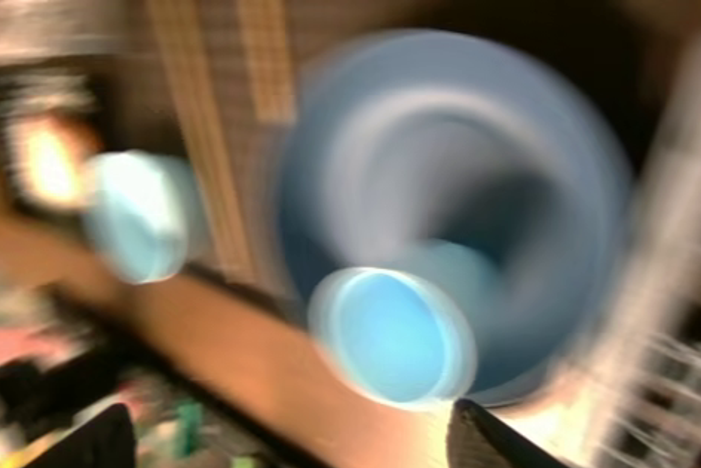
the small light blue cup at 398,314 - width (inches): 4
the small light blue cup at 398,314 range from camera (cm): 26
